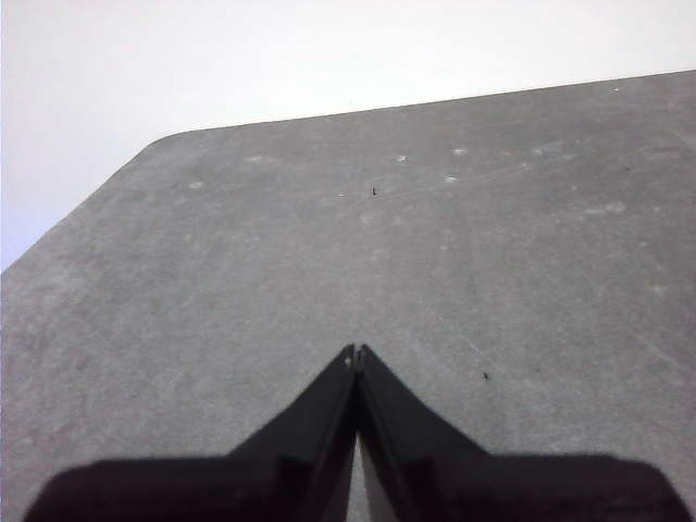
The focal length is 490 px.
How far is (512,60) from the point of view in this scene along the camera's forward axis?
2.207 ft

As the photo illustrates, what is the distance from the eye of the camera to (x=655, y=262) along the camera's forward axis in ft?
1.096

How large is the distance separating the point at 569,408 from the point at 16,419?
315 mm

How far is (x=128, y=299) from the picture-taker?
38.9 centimetres

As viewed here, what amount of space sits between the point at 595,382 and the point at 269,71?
0.606 m

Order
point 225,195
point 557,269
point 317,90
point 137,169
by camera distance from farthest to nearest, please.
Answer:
point 317,90 > point 137,169 > point 225,195 > point 557,269

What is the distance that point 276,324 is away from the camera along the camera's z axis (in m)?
0.337

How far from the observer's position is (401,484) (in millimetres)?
75

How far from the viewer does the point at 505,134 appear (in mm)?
567

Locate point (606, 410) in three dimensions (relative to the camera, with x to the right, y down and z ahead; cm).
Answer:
(12.3, 7.3, 24.4)

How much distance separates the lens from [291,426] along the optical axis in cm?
8.8

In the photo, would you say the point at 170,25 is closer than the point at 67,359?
No

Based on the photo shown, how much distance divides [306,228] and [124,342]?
0.175m

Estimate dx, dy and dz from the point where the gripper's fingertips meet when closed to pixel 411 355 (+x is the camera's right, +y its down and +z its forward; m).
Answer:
(0.033, 0.029, 0.162)

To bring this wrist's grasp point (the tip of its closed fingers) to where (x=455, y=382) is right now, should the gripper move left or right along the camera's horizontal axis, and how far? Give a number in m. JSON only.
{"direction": "right", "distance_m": 0.054}

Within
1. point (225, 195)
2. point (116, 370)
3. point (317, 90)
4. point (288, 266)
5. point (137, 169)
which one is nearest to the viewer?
point (116, 370)

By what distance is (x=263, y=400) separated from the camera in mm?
281

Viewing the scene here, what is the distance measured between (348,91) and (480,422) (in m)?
0.567

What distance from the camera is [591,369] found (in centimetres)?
26.7

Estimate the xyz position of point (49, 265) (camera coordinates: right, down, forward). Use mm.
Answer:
(-281, 4, 455)

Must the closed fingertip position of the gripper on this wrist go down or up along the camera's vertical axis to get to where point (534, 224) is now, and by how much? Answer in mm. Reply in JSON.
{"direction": "up", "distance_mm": 57}

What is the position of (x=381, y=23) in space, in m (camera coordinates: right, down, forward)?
(0.033, -0.317, 0.659)

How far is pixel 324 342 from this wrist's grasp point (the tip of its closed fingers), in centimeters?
18.5

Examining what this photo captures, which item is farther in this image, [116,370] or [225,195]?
[225,195]

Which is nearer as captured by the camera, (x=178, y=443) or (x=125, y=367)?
(x=178, y=443)

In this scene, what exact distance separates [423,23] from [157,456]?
606 millimetres

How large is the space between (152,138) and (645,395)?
73.9 cm
